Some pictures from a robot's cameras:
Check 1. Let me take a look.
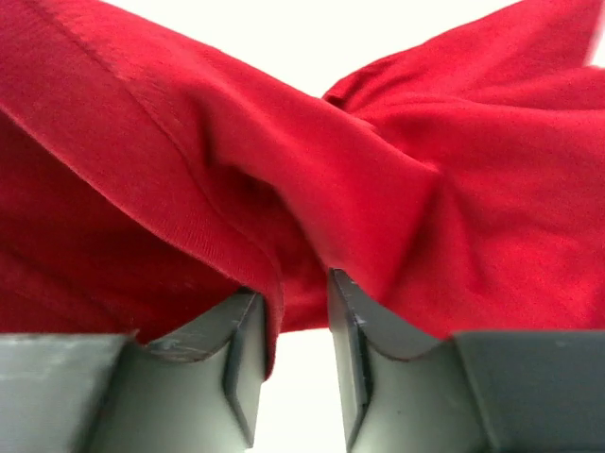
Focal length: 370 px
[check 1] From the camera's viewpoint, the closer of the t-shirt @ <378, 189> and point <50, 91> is point <50, 91>.
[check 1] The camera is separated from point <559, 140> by 17.5cm.
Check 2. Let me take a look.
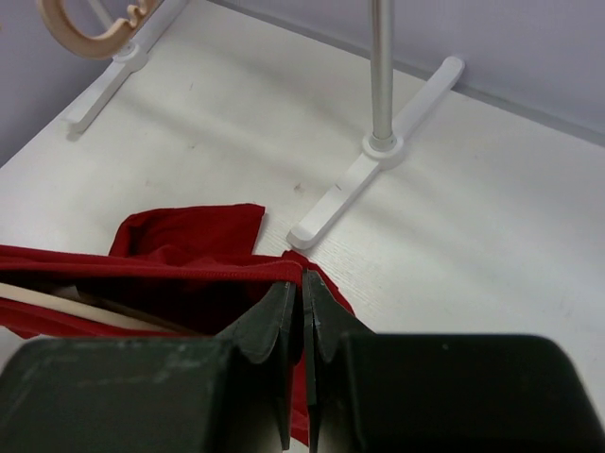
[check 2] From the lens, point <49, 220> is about 57.3cm away.
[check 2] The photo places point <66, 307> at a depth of 19.1cm.
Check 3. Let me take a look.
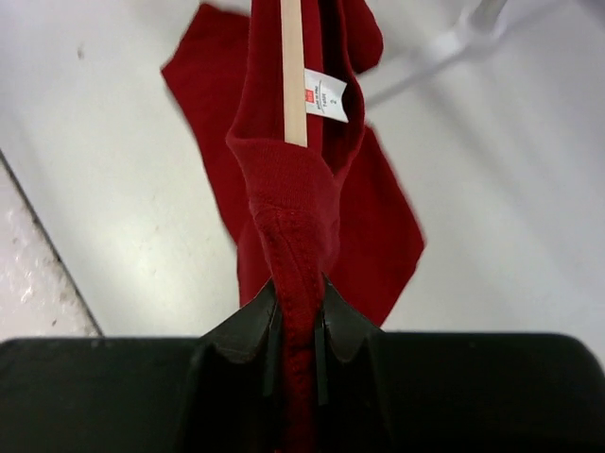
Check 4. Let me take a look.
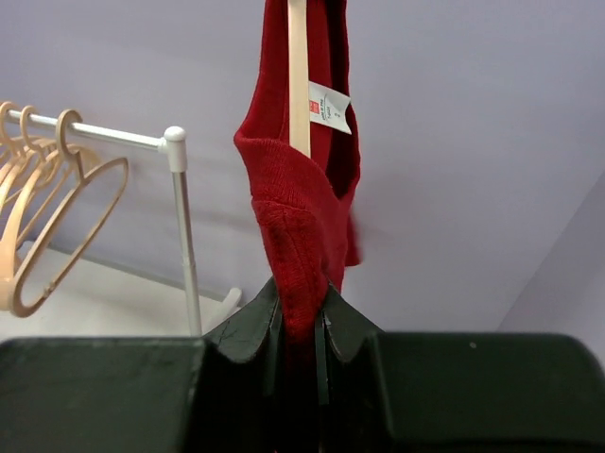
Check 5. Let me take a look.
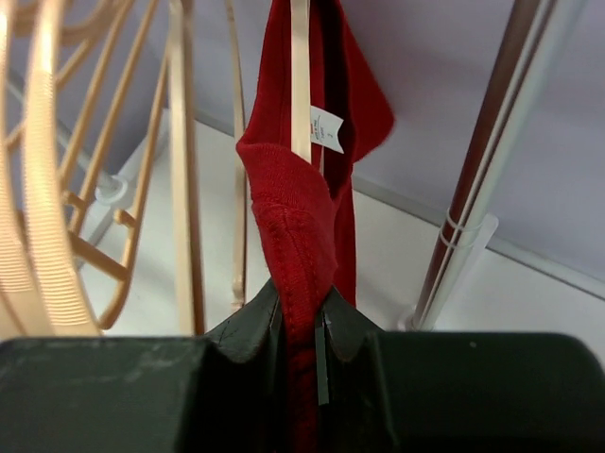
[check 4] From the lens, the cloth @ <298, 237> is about 10.6cm away.
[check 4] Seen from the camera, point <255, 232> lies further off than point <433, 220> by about 12.9cm.
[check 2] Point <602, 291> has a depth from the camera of 40.5cm.
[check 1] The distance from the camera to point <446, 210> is 19.1cm.
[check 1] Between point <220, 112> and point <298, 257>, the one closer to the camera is point <220, 112>.
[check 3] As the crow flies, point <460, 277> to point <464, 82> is 23.5cm.
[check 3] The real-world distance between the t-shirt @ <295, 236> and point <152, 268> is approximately 34.2cm.
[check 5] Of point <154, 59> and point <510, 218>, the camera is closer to point <510, 218>.
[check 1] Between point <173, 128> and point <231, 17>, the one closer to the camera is point <173, 128>.
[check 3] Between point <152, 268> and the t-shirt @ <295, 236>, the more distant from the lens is point <152, 268>.
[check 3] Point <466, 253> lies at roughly 40.6cm from the camera.
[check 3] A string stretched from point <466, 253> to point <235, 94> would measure 31.6cm.
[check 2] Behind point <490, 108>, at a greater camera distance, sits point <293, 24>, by 15.0cm.
